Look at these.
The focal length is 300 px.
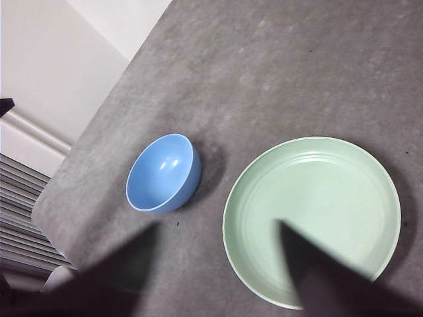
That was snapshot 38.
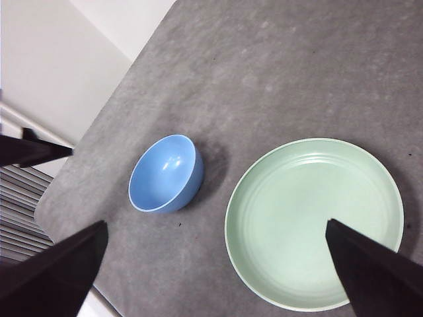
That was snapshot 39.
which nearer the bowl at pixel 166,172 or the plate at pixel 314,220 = the plate
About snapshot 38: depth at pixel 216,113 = 0.544 meters
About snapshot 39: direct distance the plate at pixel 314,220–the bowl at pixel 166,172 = 0.276 meters
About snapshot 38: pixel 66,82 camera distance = 1.283 meters
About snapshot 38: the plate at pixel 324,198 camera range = 0.355 meters
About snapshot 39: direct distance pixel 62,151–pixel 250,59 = 0.376 meters
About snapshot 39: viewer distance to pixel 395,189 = 0.297 meters
